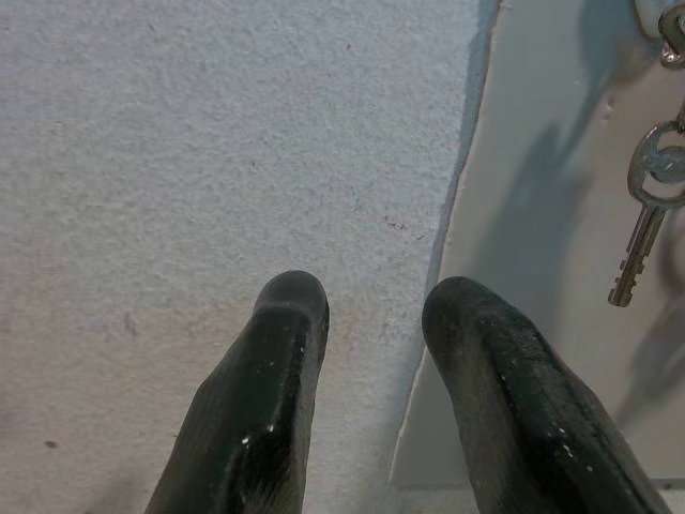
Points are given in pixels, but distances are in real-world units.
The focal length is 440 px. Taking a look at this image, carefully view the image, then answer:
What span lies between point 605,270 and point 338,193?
0.11m

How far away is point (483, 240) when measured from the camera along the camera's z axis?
6.14 inches

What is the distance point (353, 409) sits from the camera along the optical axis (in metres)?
0.18

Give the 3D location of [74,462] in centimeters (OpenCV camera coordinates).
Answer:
(-10.2, 7.8, 16.5)

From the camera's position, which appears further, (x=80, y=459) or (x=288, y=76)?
(x=80, y=459)

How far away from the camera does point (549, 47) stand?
0.14 meters

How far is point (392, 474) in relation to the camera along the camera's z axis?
19.2 cm

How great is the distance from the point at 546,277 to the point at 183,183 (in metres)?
0.13

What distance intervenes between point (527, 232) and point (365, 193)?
61 millimetres

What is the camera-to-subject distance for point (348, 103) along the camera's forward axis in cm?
13.4

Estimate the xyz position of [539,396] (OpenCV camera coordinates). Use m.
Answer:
(0.028, 0.020, 0.061)

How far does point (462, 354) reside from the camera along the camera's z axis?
8.1 cm

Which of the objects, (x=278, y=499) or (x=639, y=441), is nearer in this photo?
(x=278, y=499)

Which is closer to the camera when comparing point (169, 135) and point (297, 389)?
point (297, 389)

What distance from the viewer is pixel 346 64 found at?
130mm

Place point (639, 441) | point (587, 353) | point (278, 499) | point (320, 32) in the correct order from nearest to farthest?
point (278, 499) < point (320, 32) < point (587, 353) < point (639, 441)

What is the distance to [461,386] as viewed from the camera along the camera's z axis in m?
0.08

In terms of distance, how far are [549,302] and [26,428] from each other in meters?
0.20

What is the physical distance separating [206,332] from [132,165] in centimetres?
6.1

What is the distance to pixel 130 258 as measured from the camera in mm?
140

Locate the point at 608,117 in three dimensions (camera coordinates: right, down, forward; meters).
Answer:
(0.088, -0.047, 0.144)

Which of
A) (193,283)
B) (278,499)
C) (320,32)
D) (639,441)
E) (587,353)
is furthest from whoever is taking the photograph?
(639,441)

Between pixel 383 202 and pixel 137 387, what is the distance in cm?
11.0
